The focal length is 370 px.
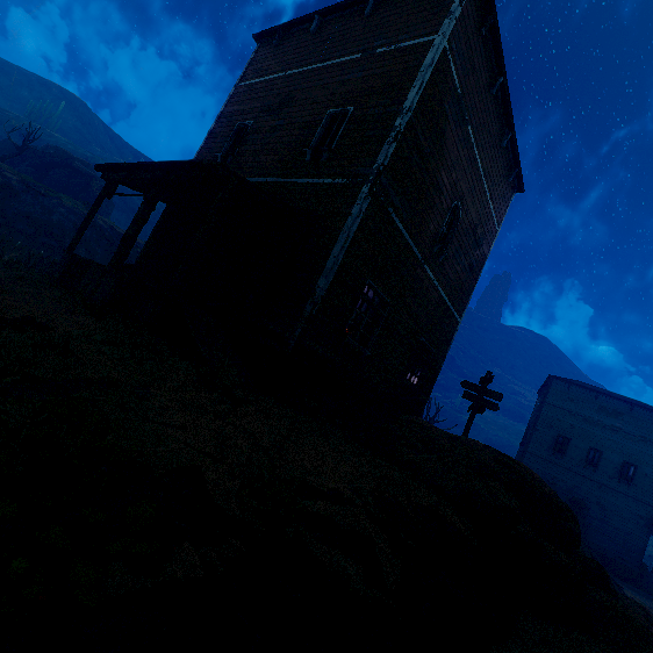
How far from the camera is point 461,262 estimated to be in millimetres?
12887

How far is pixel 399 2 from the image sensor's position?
32.9 ft

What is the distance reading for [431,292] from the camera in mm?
11660

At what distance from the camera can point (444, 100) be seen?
9350 mm

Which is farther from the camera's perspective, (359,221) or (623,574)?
(623,574)

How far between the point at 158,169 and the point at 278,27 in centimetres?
837

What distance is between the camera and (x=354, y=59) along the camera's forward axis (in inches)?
398

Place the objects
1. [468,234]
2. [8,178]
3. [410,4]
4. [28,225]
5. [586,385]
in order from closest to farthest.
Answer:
[410,4] → [468,234] → [28,225] → [8,178] → [586,385]

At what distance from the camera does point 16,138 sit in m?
50.8

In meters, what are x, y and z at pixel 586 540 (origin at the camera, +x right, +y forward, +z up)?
(17.52, 25.22, -14.46)

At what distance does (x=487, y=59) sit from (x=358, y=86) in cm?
402

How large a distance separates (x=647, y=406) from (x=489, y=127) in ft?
86.2

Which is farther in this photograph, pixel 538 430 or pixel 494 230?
pixel 538 430

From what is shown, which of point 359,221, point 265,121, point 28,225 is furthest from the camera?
point 28,225

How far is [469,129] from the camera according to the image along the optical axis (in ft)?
35.3

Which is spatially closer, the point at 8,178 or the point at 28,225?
the point at 28,225

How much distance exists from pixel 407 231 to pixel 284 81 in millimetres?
6593

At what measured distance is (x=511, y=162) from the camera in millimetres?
13873

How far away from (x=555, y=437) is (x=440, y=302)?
22105mm

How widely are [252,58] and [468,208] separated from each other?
9.58 meters

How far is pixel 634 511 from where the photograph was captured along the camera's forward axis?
81.3 ft

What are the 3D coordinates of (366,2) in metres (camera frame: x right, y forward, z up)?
(1.16, 10.83, 9.39)

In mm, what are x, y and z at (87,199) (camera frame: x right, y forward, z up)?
(-22741, 35228, 12122)
